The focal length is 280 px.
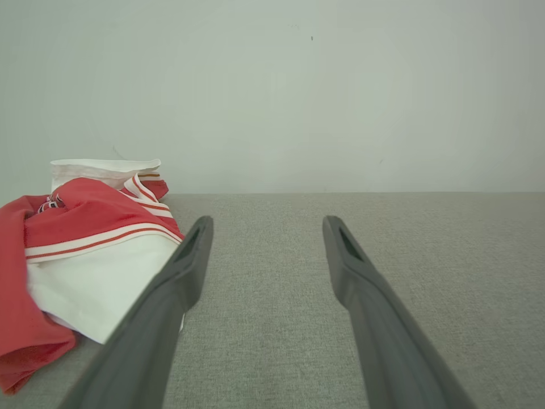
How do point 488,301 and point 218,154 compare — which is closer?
point 488,301

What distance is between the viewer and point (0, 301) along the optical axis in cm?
17.0

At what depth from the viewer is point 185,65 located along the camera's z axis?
1.648 ft

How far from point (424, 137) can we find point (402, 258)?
401mm

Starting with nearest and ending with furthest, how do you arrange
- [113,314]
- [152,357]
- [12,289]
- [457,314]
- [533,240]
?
[152,357], [12,289], [113,314], [457,314], [533,240]

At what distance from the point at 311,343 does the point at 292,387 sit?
0.04 metres

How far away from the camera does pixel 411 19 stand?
1.634ft

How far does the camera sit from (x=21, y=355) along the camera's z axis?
174 mm

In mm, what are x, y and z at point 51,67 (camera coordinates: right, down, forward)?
(-412, -254, 481)

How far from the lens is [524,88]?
566 millimetres

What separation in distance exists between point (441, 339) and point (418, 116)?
486 mm

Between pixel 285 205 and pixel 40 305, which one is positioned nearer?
pixel 40 305

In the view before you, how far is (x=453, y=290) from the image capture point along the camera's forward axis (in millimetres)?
271

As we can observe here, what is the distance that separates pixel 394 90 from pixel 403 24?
0.12 meters

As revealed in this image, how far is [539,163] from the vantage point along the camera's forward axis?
0.65m

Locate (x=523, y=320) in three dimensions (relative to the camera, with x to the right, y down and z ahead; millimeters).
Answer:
(220, 102, 244)

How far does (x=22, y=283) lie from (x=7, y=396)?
8.0 centimetres

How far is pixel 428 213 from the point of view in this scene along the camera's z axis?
1.341 ft

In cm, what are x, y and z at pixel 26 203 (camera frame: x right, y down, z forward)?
(-24.5, -0.1, 26.1)

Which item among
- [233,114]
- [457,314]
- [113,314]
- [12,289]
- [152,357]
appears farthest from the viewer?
[233,114]

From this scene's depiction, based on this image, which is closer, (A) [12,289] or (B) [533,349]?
(A) [12,289]

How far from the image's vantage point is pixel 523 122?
1.969 ft

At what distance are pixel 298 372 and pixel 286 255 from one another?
123 mm
